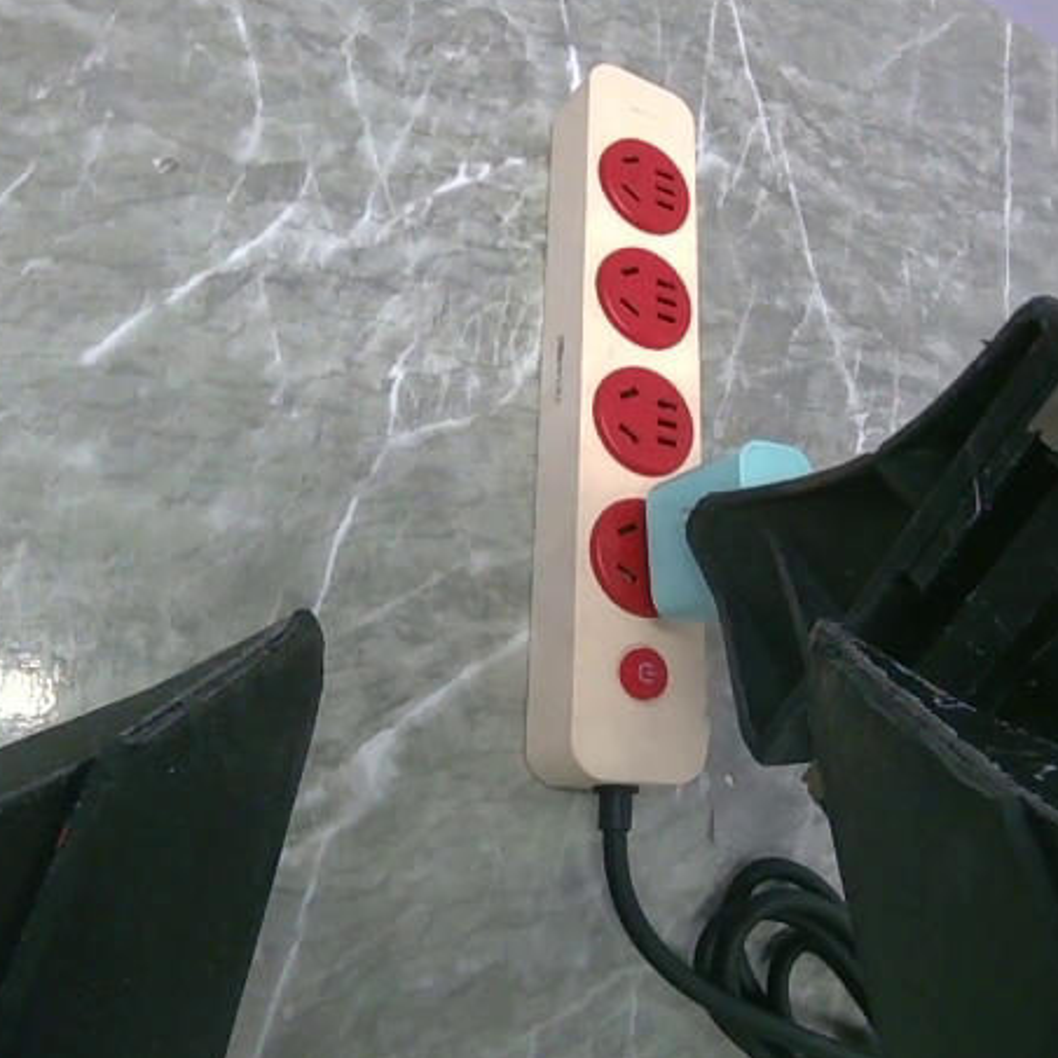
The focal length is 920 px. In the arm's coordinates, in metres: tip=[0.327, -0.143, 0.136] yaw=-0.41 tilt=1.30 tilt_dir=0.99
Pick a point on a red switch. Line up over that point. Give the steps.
Red switch: at (647, 672)
Where the gripper would land: (343, 735)
Gap right in the picture ≈ 0.077 m
Gap up in the picture ≈ 0.021 m
Picture right, in the arm's axes = (cos(yaw), sin(yaw)) = (cos(-0.41), sin(-0.41)) = (0.917, -0.399)
Picture up, in the arm's axes = (-sin(yaw), cos(yaw)) = (0.399, 0.917)
Move = gap right × picture right + gap up × picture up = 0.077 × (0.917, -0.399) + 0.021 × (0.399, 0.917) = (0.079, -0.011) m
Target = tip + move = (0.327, -0.143) + (0.079, -0.011) = (0.406, -0.154) m
Length of the move = √(0.079² + (-0.011)²) = 0.080 m
Lined up before moving (within 0.02 m)? 0.080 ≥ 0.02, so no
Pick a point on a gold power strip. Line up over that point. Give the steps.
Gold power strip: at (623, 415)
Where the gripper would land: (343, 735)
Gap right in the picture ≈ 0.065 m
Gap up in the picture ≈ 0.100 m
Picture right, in the arm's axes = (cos(yaw), sin(yaw)) = (cos(-0.41), sin(-0.41)) = (0.917, -0.399)
Picture up, in the arm's axes = (-sin(yaw), cos(yaw)) = (0.399, 0.917)
Move = gap right × picture right + gap up × picture up = 0.065 × (0.917, -0.399) + 0.100 × (0.399, 0.917) = (0.100, 0.066) m
Target = tip + move = (0.327, -0.143) + (0.100, 0.066) = (0.427, -0.077) m
Length of the move = √(0.100² + 0.066²) = 0.120 m
Lined up before moving (within 0.02 m)? 0.120 ≥ 0.02, so no
